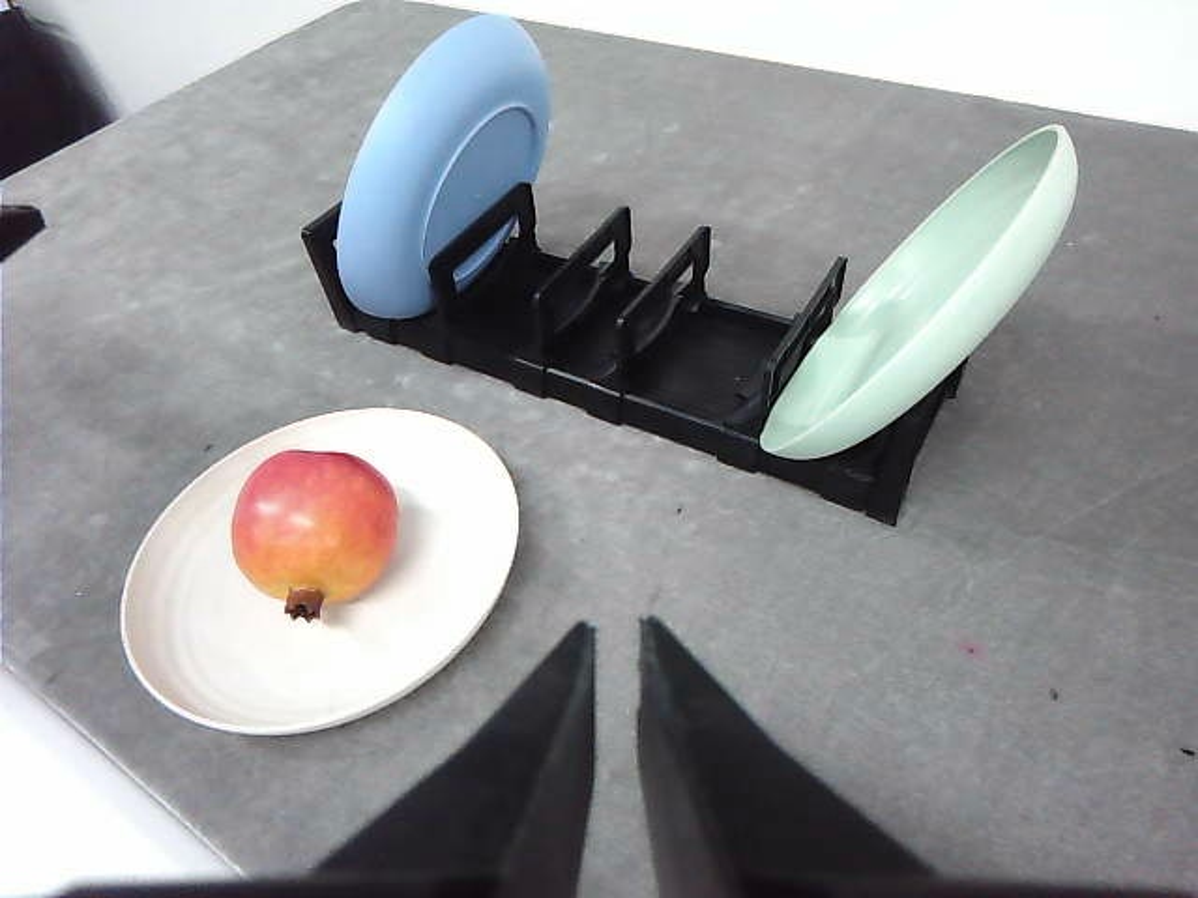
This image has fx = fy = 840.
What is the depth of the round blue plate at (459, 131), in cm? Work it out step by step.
Physical size ~ 18.0 cm
Edge pixels: (342, 282), (534, 45)
Apparent size = sqrt((534 - 342)**2 + (282 - 45)**2) = 305 px
Distance from the camera = focal length * physical size / apparent size = 840 * 18.0 / 305 = 49.6 cm
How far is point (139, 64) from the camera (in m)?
1.418
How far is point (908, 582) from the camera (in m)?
0.422
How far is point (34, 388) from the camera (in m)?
0.585
